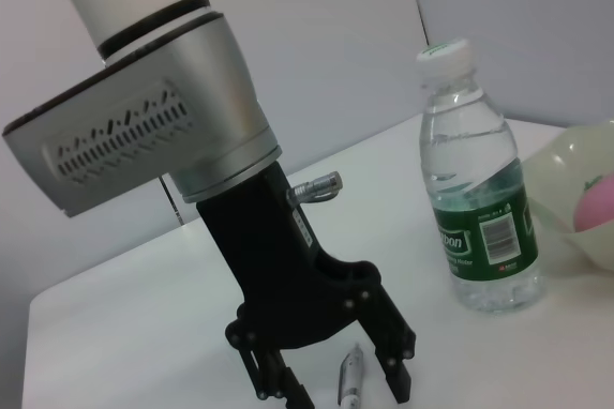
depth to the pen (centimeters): 43.4
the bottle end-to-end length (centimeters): 17.9
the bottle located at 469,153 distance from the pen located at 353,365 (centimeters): 15.6
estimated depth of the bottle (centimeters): 38.9
